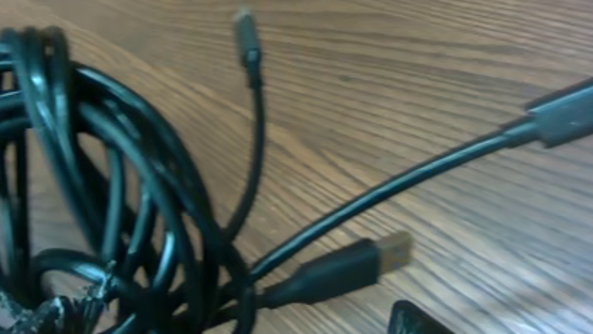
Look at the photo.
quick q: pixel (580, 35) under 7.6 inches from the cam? No
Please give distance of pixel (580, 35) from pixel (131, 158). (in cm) 30.2 centimetres
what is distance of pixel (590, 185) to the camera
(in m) 0.268 metres
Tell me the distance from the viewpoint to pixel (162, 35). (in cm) 47.8 centimetres
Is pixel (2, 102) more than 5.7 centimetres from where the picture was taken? Yes
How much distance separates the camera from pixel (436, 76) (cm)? 33.2 centimetres
